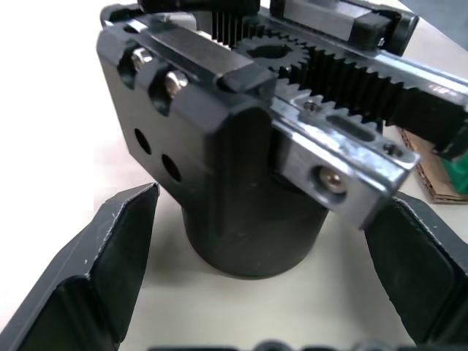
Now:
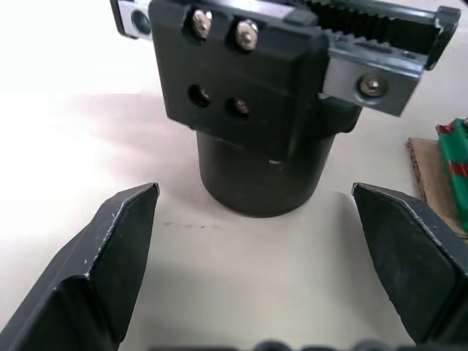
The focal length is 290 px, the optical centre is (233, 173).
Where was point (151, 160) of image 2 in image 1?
hidden
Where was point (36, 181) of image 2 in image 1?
[41, 212]
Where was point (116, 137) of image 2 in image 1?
[117, 153]
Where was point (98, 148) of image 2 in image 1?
[101, 166]
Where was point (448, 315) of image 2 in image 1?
on the gripper
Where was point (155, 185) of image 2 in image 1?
on the gripper
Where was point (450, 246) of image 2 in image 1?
on the gripper
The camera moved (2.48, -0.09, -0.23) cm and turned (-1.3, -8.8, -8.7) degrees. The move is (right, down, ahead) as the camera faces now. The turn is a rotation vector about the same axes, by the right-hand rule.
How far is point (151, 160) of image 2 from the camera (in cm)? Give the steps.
Same point in image 1: hidden, so can't triangulate
Estimated depth ≈ 12.1 cm
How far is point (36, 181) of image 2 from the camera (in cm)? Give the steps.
Same point in image 1: (41, 212)
Lens distortion: small
Corrected for the turn = (41, 212) rotated by (1.3, 8.8, 8.7) degrees = (97, 179)
Shift in x = 97 - 36 = 61 px
Pixels from centre = 97 - 233 = -136 px
Depth = (focal length × move right - pixels from centre × move ahead) / shift = (290 × 2.48 - (-136) × (-0.23)) / 61 = (719.2 - 31.28) / 61 = 687.92 / 61 = 11.3 cm
